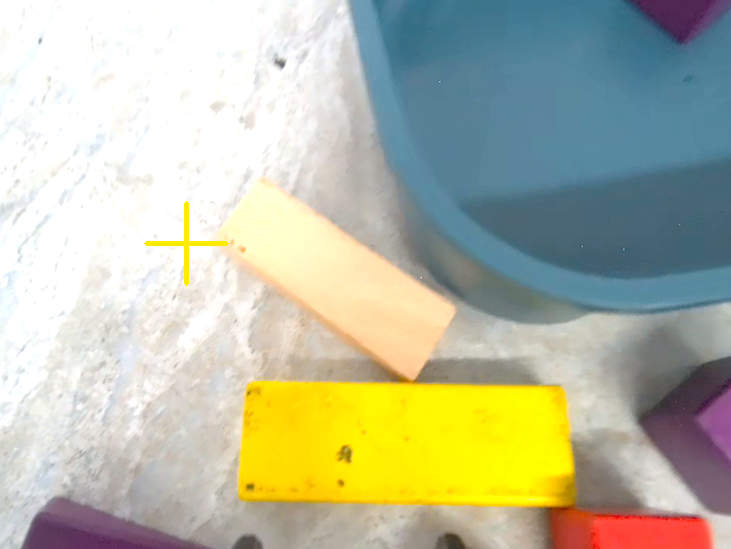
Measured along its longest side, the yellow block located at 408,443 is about 0.088 m.
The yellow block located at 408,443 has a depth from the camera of 0.140 m.
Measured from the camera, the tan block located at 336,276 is 0.155 m away.
